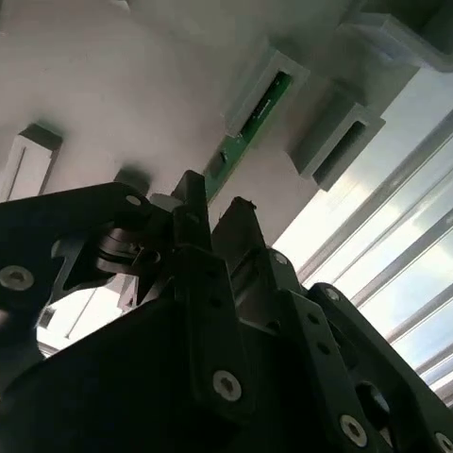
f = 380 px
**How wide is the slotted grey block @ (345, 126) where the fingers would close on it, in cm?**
approx. 3.3 cm

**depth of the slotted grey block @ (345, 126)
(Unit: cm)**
approx. 14.6 cm

